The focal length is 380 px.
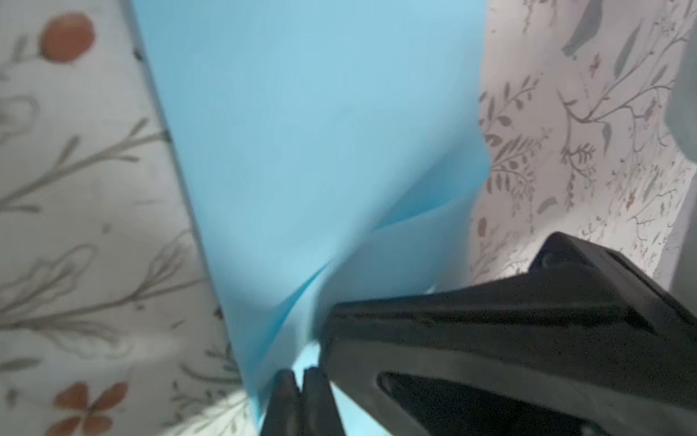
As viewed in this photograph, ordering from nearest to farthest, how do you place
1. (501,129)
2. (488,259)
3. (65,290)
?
(65,290) < (501,129) < (488,259)

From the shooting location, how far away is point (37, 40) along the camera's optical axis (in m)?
0.046

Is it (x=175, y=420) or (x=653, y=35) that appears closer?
(x=175, y=420)

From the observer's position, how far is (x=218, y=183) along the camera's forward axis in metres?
0.074

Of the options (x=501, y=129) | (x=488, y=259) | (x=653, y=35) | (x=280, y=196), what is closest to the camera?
(x=280, y=196)

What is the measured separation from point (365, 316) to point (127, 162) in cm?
7.0

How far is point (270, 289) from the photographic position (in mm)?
93

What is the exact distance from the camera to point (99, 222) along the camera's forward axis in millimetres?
61

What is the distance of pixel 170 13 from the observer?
0.056 m

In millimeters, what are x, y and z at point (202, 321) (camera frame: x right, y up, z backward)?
(-33, -21, -84)

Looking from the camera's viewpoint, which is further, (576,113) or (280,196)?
(576,113)

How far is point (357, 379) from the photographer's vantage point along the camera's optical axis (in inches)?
4.19

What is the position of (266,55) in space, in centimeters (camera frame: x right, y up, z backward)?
(-1.6, 3.0, -7.0)

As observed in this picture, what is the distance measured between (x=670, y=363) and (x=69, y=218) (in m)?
0.124

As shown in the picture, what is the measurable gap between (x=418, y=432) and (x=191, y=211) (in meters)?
0.081

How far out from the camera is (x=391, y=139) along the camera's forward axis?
103 mm

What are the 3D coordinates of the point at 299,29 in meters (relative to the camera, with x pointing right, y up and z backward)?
(-0.010, 0.035, -0.072)

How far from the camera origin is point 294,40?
0.236ft

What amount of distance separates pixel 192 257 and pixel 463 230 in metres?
0.106

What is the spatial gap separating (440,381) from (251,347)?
2.50 inches

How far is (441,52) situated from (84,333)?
104 mm

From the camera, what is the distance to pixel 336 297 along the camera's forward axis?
111 mm

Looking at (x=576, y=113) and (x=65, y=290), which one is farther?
(x=576, y=113)
